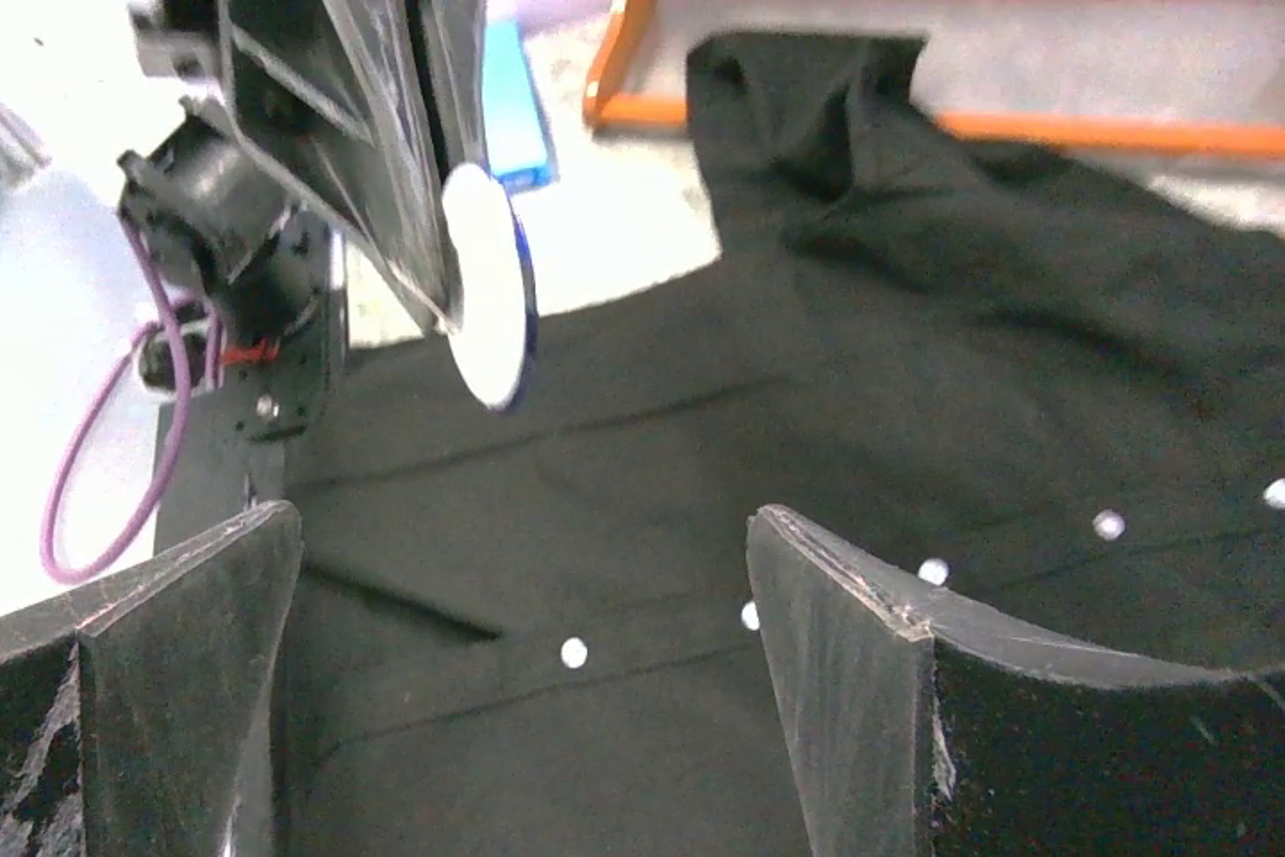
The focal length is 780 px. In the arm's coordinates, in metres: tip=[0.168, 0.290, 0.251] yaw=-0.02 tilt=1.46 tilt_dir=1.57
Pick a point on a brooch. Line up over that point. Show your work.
Brooch: pixel (488, 295)
Spot straight below the gripper: (630, 759)
Offset right in the image ≈ 0.000 m
Offset up in the image ≈ 0.025 m
Image right, in the arm's axes = (cos(yaw), sin(yaw)) = (cos(-0.02), sin(-0.02)) = (1.000, -0.020)
Image up, in the arm's axes = (-sin(yaw), cos(yaw)) = (0.020, 1.000)
Move = offset right × image right + offset up × image up = 0.000 × (1.000, -0.020) + 0.025 × (0.020, 1.000) = (0.001, 0.025) m
Goal = tip + move = (0.168, 0.290) + (0.001, 0.025) = (0.169, 0.315) m
Distance to move = √(0.001² + 0.025²) = 0.025 m
Lined up before moving (within 0.02 m)? 0.025 ≥ 0.02, so no
